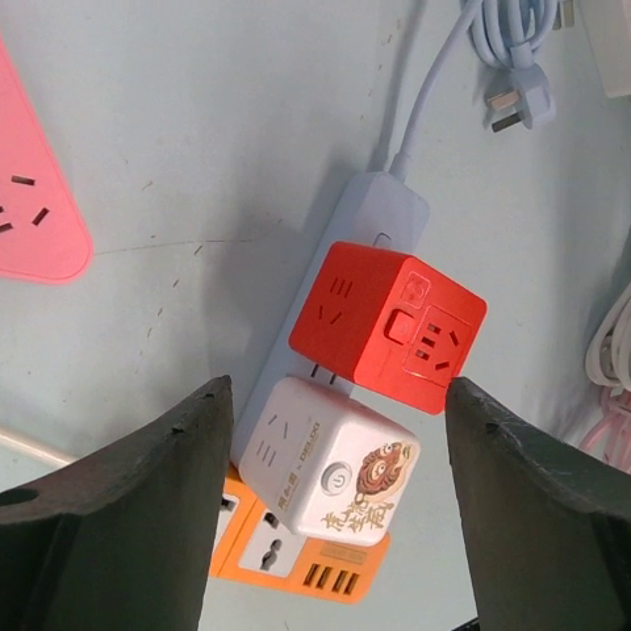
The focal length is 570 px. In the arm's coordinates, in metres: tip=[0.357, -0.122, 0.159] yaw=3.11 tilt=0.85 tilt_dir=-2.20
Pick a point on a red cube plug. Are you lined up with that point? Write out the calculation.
Red cube plug: at (388, 318)
Spot straight below the gripper: (175, 304)
Offset right in the image ≈ 0.064 m
Offset up in the image ≈ 0.000 m
Image right, in the arm's axes = (cos(yaw), sin(yaw)) = (cos(3.11), sin(3.11)) = (-1.000, 0.032)
Image up, in the arm's axes = (-sin(yaw), cos(yaw)) = (-0.032, -1.000)
Move = offset right · image right + offset up · image up = 0.064 · (-1.000, 0.032) + 0.000 · (-0.032, -1.000) = (-0.064, 0.002) m
Goal = tip + move = (0.357, -0.122) + (-0.064, 0.002) = (0.293, -0.120) m
Length of the move = √((-0.064)² + 0.002²) = 0.064 m
Lined up (within 0.02 m)? 0.064 ≥ 0.02, so no
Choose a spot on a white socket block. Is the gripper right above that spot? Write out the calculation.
White socket block: at (330, 456)
Spot straight below the gripper: (175, 304)
Offset right in the image ≈ 0.037 m
Offset up in the image ≈ -0.056 m
Image right, in the arm's axes = (cos(yaw), sin(yaw)) = (cos(3.11), sin(3.11)) = (-1.000, 0.032)
Image up, in the arm's axes = (-sin(yaw), cos(yaw)) = (-0.032, -1.000)
Move = offset right · image right + offset up · image up = 0.037 · (-1.000, 0.032) + (-0.056) · (-0.032, -1.000) = (-0.035, 0.057) m
Goal = tip + move = (0.357, -0.122) + (-0.035, 0.057) = (0.322, -0.065) m
Length of the move = √((-0.035)² + 0.057²) = 0.067 m
Lined up (within 0.02 m)? 0.067 ≥ 0.02, so no
